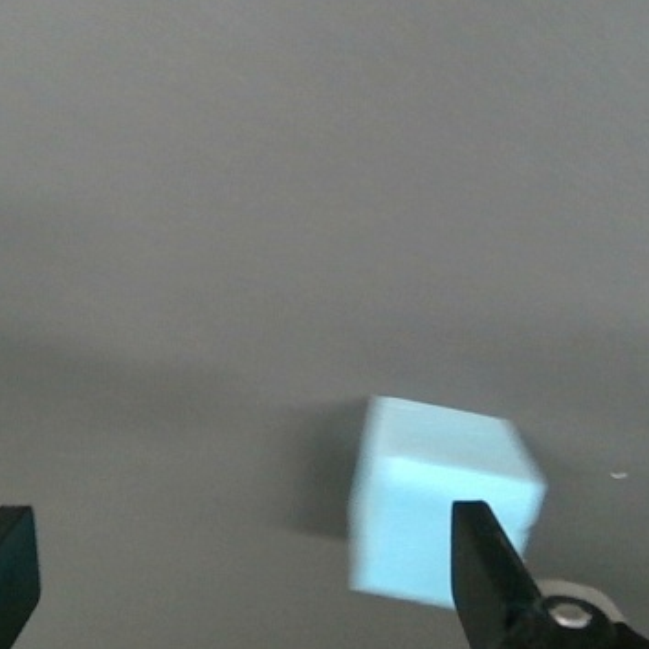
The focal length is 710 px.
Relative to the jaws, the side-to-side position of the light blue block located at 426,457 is 6.1 cm right.
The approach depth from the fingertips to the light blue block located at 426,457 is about 10.4 cm.
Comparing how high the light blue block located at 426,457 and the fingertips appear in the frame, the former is higher.
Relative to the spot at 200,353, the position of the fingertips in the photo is lower.
